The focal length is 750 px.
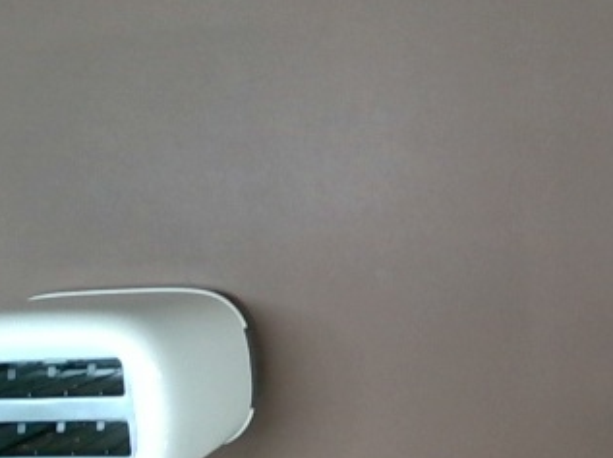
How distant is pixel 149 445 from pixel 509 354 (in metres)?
0.285

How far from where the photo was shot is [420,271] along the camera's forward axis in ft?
2.011

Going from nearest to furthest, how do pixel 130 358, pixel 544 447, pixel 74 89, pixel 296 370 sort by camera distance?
1. pixel 130 358
2. pixel 544 447
3. pixel 296 370
4. pixel 74 89

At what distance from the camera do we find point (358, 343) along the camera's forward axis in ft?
2.060

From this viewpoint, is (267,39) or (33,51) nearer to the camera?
(267,39)

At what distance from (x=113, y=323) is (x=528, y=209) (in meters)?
0.322

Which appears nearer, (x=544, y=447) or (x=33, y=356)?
(x=33, y=356)

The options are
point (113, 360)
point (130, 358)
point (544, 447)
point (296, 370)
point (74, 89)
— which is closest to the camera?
point (130, 358)

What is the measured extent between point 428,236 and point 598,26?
0.210m

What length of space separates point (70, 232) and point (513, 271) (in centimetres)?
38.6

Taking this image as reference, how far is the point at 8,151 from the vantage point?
2.351ft

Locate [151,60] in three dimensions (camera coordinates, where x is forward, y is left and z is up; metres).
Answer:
(0.678, 0.125, 0.138)

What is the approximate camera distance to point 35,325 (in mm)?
533

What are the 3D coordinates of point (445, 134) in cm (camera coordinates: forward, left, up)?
(60.8, -11.2, 7.6)

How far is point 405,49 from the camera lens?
618 mm

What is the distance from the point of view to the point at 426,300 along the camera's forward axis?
61.2 cm

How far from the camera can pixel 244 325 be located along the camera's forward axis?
647 mm

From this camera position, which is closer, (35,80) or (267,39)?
(267,39)

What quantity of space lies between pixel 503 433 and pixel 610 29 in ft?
1.091

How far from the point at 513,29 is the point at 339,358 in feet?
0.986

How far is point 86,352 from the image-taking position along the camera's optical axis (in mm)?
520

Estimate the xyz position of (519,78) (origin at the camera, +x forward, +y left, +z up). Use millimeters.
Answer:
(592, -168, 119)

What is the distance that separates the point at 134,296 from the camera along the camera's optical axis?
644mm
